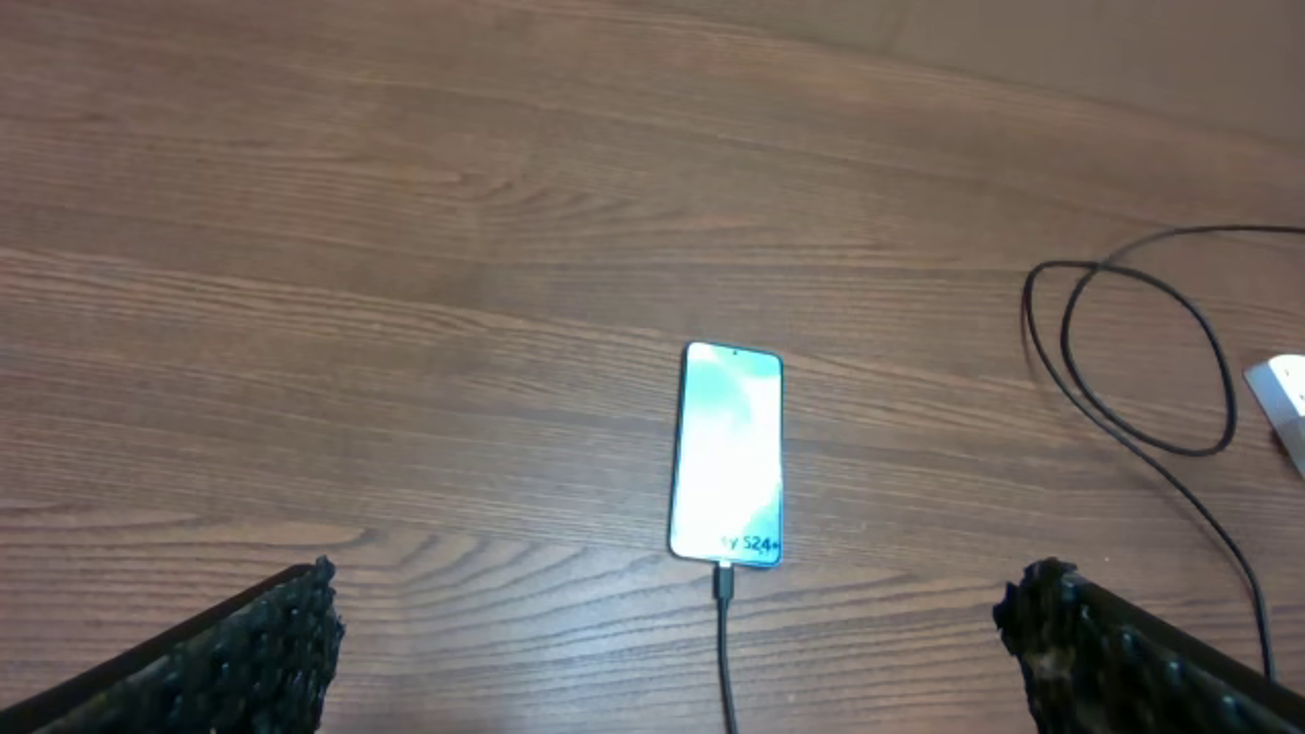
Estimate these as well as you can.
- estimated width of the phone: 7.5 cm
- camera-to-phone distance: 45.1 cm
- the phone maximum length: 15.6 cm
